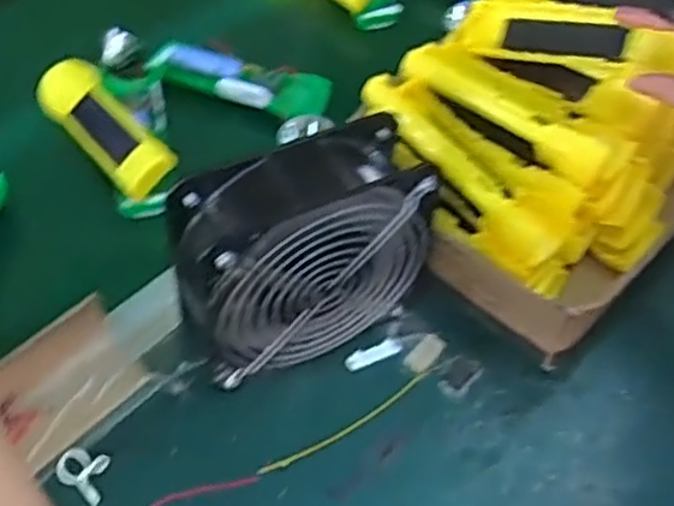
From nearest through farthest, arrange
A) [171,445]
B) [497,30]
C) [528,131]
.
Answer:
1. [171,445]
2. [528,131]
3. [497,30]

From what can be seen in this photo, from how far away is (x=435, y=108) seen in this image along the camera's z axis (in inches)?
22.17

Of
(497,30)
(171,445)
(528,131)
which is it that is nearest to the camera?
(171,445)

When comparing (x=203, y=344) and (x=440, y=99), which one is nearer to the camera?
(x=203, y=344)

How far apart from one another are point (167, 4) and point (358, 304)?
60.6cm

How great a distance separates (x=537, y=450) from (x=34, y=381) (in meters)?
0.316

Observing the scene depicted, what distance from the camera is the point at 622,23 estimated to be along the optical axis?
55.6 cm

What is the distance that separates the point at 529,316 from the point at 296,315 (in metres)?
0.148

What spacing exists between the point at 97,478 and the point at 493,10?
1.456 feet

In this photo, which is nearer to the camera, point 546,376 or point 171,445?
point 171,445

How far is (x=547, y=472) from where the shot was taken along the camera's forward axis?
48.7 cm

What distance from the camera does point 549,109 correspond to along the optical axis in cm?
57.3

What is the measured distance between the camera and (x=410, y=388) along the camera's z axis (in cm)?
51.7

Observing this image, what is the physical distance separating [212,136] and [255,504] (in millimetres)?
344

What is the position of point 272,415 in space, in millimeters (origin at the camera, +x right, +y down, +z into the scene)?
(-41, 103, 491)

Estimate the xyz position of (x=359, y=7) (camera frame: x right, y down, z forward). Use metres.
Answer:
(0.023, -0.244, 0.770)

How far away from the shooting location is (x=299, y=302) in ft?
1.504

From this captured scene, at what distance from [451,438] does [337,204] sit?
0.179 meters

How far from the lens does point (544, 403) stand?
1.707ft

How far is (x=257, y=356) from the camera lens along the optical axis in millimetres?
481

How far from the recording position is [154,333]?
514 mm

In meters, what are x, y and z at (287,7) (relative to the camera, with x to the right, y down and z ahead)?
(-0.056, -0.278, 0.874)

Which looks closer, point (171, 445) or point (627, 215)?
point (171, 445)
